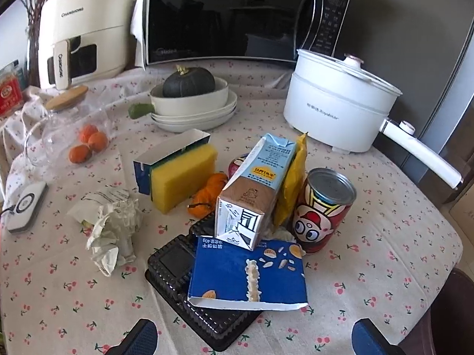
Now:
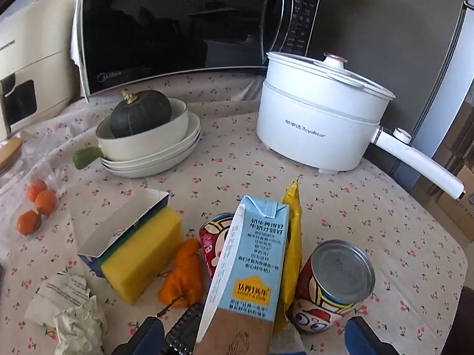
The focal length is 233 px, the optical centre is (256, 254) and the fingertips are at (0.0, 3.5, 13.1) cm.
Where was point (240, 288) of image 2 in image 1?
[256, 170]
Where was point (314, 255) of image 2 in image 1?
[311, 174]
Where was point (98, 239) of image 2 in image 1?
[151, 154]
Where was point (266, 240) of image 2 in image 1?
[277, 154]
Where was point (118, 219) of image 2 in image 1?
[170, 144]
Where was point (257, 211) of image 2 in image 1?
[274, 142]
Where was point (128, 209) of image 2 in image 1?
[178, 139]
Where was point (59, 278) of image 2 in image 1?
[106, 189]
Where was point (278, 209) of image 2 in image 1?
[289, 143]
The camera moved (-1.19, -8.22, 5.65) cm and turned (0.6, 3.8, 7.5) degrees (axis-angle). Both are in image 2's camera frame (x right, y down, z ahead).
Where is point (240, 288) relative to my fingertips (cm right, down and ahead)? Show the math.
Match in image 1: (256, 170)
Lens distortion: small
With the camera's turn undone = (256, 170) rotated by (-0.6, -3.8, -7.5) degrees = (230, 174)
Disparity in y = 174 - 288 = -114 px
Pixels from centre = 174 - 254 = -80 px
Depth = (focal length * move down - pixels from centre * move ahead) / disparity = (233 * (-8.22) - (-80) * 5.65) / (-114) = (-1915.26 - (-452)) / (-114) = -1463.26 / (-114) = 12.8 cm
Right of the camera = (x - centre x) * depth / focal length = (240 - 256) * 12.8 / 233 = -0.9 cm
Down from the camera = (y - centre y) * depth / focal length = (288 - 254) * 12.8 / 233 = 1.9 cm
From the fingertips = (right, down, depth) - fingertips = (-0.9, 1.9, 12.8) - (0.0, 3.5, 13.1) = (-0.9, -1.6, -0.3) cm
Would the fingertips close on that exact spot? maybe
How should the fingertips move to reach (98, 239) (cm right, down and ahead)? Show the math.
Match in image 1: (151, 154)
Lens distortion: too large to triangulate
Depth ~ 16.6 cm
Right of the camera ~ -13.5 cm
Down from the camera ~ -1.3 cm
From the fingertips = (right, down, depth) - fingertips = (-13.5, -1.3, 16.6) - (0.0, 3.5, 13.1) = (-13.5, -4.8, 3.5) cm
Would the fingertips close on that exact spot? no
